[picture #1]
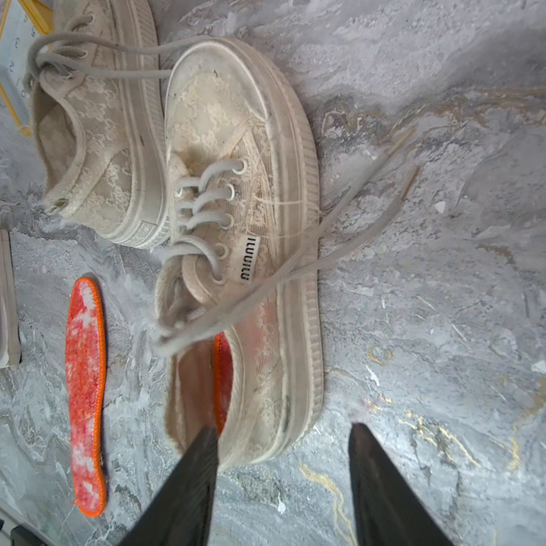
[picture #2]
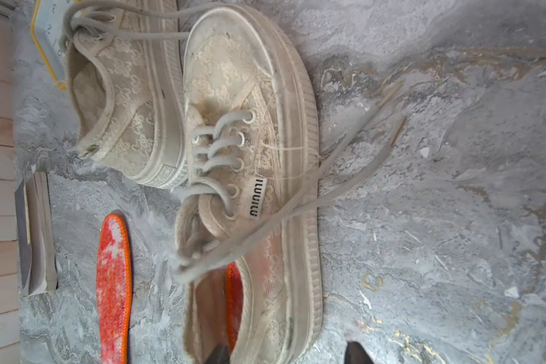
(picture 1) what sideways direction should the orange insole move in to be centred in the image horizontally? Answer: right
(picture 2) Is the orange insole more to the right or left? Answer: left
